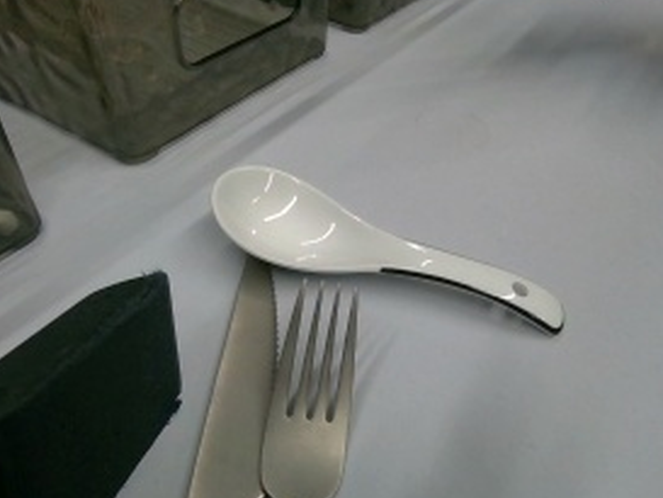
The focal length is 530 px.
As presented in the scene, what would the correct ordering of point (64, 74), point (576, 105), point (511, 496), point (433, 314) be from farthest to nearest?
point (576, 105)
point (64, 74)
point (433, 314)
point (511, 496)

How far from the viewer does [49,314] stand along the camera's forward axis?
0.183m

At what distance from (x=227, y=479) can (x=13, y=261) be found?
115 mm

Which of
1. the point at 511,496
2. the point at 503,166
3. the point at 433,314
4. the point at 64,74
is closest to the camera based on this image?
the point at 511,496

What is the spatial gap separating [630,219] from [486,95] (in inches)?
4.48

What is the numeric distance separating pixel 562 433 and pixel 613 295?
7.0 cm

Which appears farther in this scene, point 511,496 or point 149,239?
point 149,239

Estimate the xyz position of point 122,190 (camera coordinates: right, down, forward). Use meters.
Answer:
(-0.085, -0.024, 0.227)

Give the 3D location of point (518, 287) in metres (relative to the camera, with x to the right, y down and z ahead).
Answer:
(0.069, 0.014, 0.188)

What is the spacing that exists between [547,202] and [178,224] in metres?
0.162

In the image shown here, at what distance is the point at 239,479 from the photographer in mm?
145

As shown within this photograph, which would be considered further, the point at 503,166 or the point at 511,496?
the point at 503,166

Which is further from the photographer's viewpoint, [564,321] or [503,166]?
[503,166]

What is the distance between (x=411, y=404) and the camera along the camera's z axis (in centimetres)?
16.4

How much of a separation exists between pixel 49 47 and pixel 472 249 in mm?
184

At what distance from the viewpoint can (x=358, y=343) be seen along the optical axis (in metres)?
0.180

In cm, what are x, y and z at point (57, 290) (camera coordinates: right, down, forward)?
(-9.3, 1.4, 19.0)

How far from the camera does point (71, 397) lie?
64 millimetres

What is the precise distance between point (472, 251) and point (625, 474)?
98 millimetres

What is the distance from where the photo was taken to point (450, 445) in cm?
15.5

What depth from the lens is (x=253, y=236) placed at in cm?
19.5

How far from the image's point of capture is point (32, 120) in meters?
0.258

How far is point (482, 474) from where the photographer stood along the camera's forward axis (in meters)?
0.149
